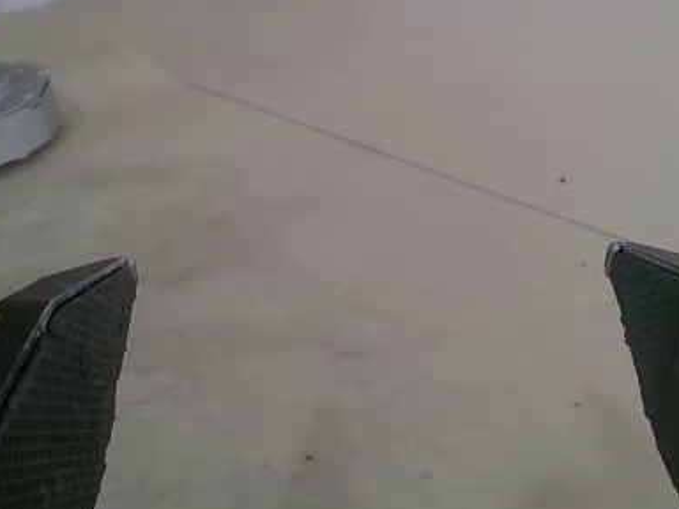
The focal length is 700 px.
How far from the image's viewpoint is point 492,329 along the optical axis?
0.716 ft

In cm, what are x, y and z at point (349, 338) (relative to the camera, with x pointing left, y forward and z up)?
(-0.3, 22.6, -2.7)

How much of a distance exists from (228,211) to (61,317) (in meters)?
0.233

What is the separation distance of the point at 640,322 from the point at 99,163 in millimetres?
323

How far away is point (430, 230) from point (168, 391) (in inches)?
4.60

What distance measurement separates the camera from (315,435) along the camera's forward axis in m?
0.195

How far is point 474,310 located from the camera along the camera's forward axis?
0.227 meters

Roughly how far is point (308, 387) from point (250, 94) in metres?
0.254

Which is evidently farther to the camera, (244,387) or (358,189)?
(358,189)

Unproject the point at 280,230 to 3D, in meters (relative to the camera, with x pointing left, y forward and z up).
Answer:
(0.025, 0.289, 0.010)

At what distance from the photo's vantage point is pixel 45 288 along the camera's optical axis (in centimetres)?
8.3

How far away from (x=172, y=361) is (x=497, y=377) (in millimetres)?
103

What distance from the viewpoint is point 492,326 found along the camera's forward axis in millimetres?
220

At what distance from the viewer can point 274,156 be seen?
0.345 meters

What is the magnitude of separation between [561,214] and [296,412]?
0.431ft

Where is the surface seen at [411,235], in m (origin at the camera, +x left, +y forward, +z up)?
(-0.027, 0.270, 0.007)

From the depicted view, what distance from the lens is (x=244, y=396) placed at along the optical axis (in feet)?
0.689

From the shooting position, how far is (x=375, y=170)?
12.59 inches

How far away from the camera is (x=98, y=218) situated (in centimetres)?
31.6
